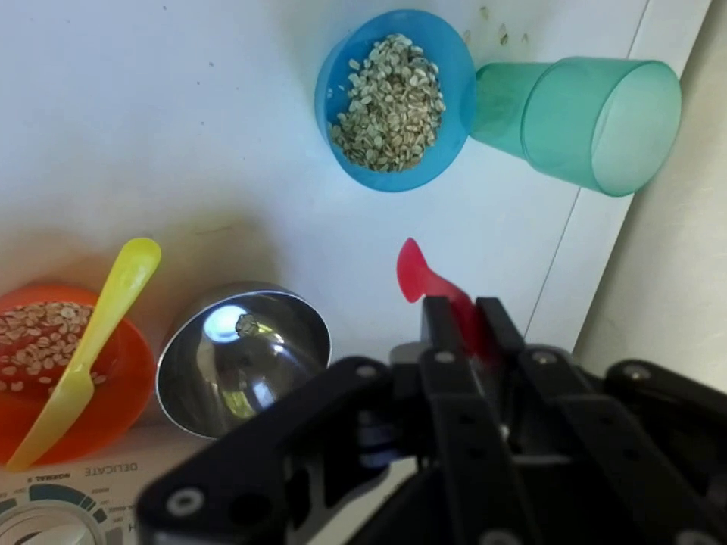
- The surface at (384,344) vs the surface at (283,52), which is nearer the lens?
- the surface at (283,52)
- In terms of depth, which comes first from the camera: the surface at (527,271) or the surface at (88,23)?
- the surface at (88,23)
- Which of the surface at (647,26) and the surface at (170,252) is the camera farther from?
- the surface at (647,26)
